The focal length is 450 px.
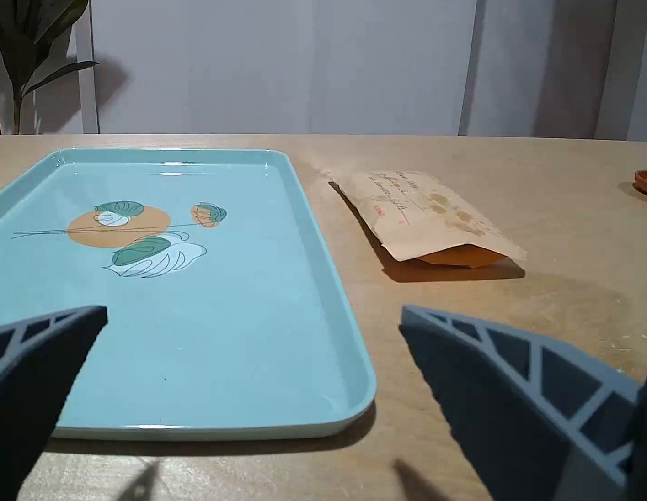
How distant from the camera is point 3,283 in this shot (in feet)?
0.734

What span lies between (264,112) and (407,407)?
152.8 cm

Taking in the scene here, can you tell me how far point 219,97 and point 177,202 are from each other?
1.315m

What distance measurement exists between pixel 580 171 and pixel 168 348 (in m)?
0.509

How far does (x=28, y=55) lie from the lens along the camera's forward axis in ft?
3.372

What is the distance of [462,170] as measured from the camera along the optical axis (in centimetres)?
49.3

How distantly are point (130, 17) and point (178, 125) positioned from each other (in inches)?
16.27

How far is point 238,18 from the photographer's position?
141.8 centimetres

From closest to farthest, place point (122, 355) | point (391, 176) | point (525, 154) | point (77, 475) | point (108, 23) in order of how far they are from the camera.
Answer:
point (77, 475) → point (122, 355) → point (391, 176) → point (525, 154) → point (108, 23)

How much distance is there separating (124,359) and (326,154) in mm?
365

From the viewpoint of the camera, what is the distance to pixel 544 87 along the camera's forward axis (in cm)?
183.4

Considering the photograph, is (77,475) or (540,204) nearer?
(77,475)

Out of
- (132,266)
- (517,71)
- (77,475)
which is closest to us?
(77,475)

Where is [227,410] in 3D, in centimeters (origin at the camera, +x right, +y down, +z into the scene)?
(-3.7, 6.3, 17.5)

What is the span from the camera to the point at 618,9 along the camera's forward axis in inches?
68.07

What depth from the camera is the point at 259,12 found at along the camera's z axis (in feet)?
4.669

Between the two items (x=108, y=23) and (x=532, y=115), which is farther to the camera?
(x=532, y=115)

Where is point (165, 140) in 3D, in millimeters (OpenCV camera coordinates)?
(-189, -130, 510)

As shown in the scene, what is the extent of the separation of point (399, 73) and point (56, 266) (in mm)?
1446

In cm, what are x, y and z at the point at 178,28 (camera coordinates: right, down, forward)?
(-48.9, -76.1, 138.7)

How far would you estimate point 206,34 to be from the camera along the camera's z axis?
1417 millimetres

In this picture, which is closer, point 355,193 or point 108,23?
point 355,193

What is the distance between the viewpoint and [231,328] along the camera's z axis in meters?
0.217
